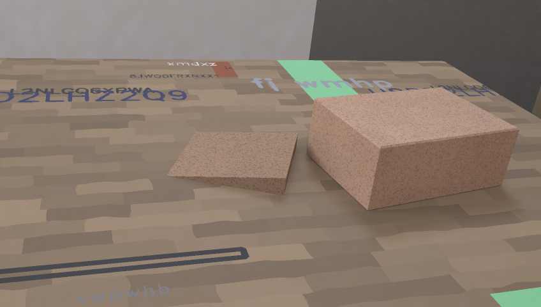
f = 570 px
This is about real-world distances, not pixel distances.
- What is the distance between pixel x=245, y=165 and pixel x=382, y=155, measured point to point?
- 0.068 meters.
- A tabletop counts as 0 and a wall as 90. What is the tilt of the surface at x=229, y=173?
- 9°.
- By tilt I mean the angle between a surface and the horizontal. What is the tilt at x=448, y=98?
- 0°.
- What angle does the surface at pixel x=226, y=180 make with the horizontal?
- 89°.
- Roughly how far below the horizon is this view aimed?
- 27°.
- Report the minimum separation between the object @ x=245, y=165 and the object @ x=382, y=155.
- 0.006 meters.
